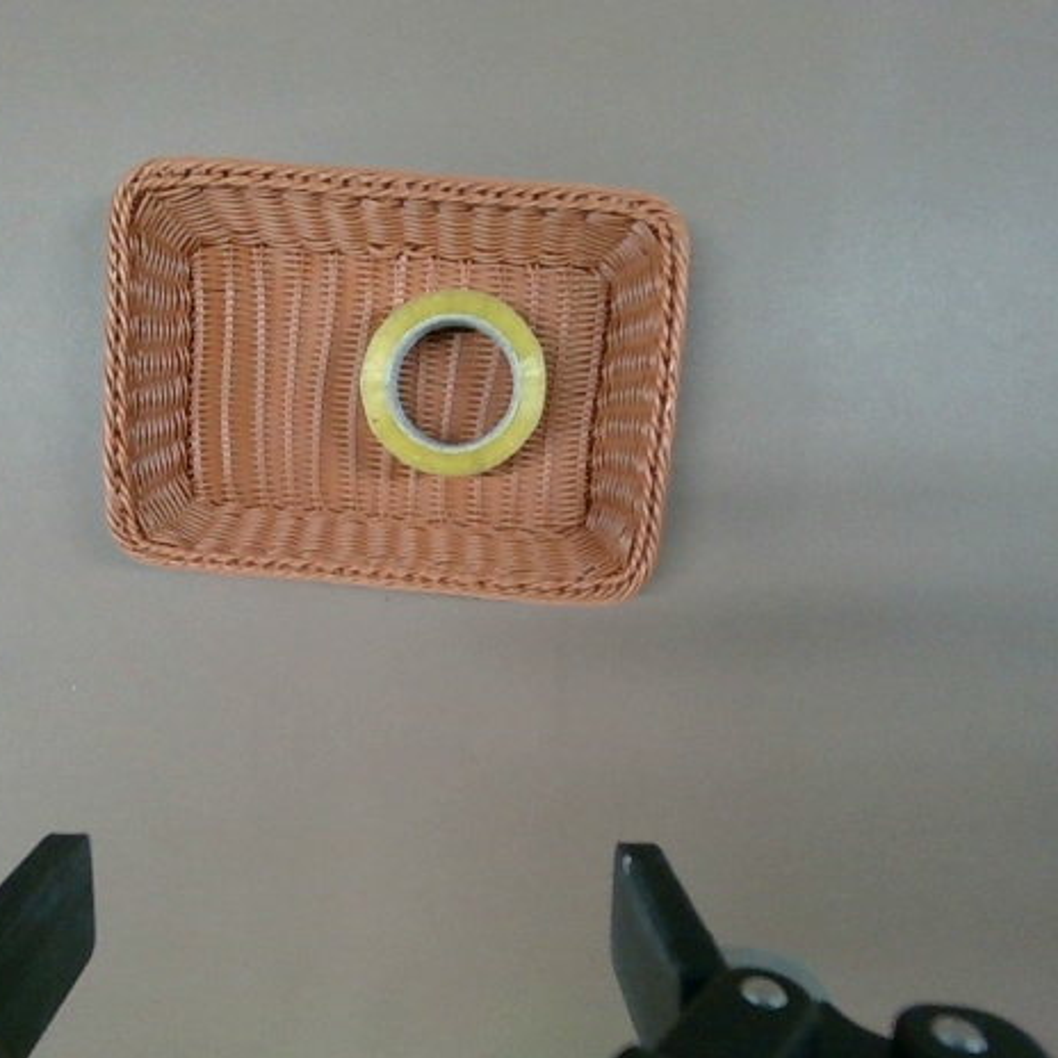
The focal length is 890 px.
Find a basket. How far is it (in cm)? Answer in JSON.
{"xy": [156, 368], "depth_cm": 56.6}
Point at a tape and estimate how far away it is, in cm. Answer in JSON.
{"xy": [452, 381], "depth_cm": 58.7}
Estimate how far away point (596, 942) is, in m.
0.65
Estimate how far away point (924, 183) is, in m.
0.56
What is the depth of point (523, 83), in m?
0.56
